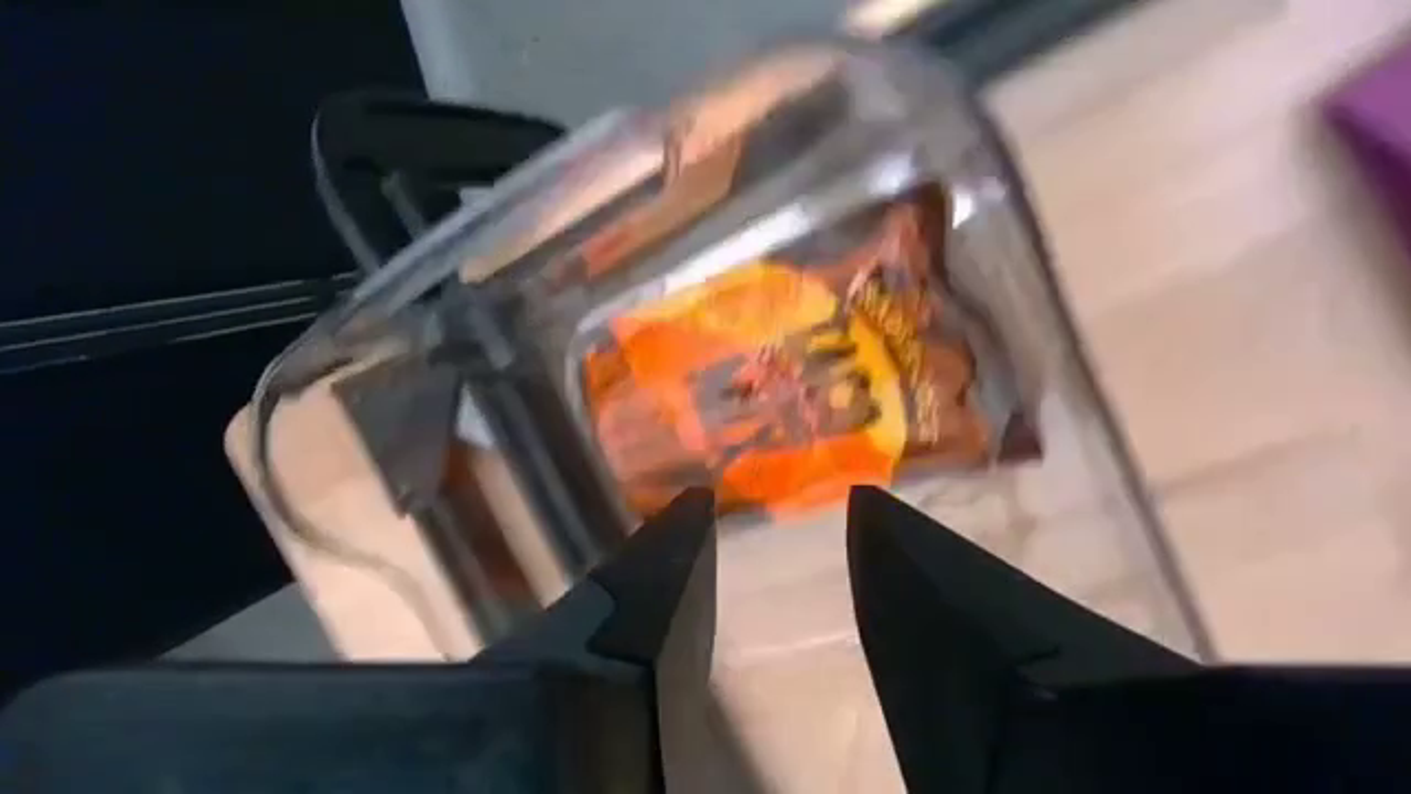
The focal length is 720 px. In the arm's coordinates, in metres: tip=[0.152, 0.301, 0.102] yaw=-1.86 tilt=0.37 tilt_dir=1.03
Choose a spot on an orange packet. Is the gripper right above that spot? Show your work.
Orange packet: pixel (770, 398)
Where the gripper would land: (873, 391)
Offset right in the image ≈ -0.028 m
Offset up in the image ≈ -0.004 m
Image right, in the arm's axes = (cos(yaw), sin(yaw)) = (cos(-1.86), sin(-1.86)) = (-0.285, -0.958)
Image up, in the arm's axes = (-sin(yaw), cos(yaw)) = (0.958, -0.285)
Move = offset right * image right + offset up * image up = -0.028 * (-0.285, -0.958) + (-0.004) * (0.958, -0.285) = (0.004, 0.028) m
Target = tip + move = (0.152, 0.301) + (0.004, 0.028) = (0.156, 0.329) m
Distance to move = sqrt(0.004^2 + 0.028^2) = 0.028 m
Lined up (within 0.02 m)? 0.028 >= 0.02, so no
